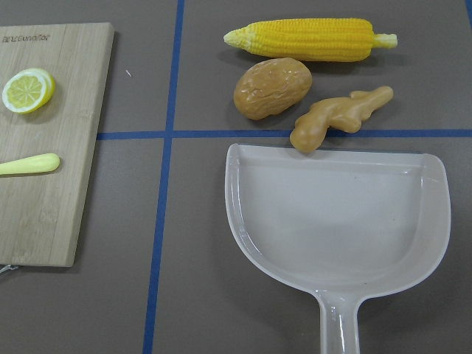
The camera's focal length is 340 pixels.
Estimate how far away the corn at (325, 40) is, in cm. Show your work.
Actual size ≈ 20.9 cm
Endpoints: (224, 40), (396, 40)
Apparent size = 396 - 224 = 172 px
Depth = focal length × actual size / apparent size = 340 × 20.9 / 172 = 41.3 cm
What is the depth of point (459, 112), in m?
0.409
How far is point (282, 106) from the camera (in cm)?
40.3
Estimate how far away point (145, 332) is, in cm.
36.2
